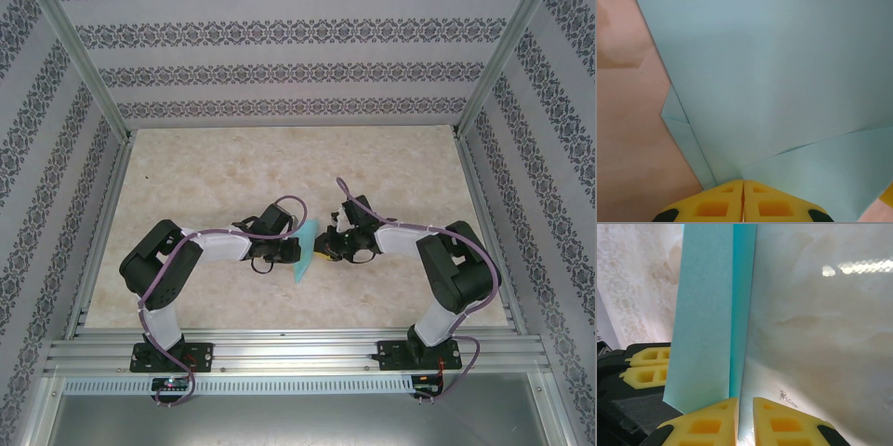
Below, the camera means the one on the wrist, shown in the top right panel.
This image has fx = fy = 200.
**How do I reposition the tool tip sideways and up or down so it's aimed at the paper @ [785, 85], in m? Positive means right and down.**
[+0.021, -0.043]

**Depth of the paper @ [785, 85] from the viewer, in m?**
0.098

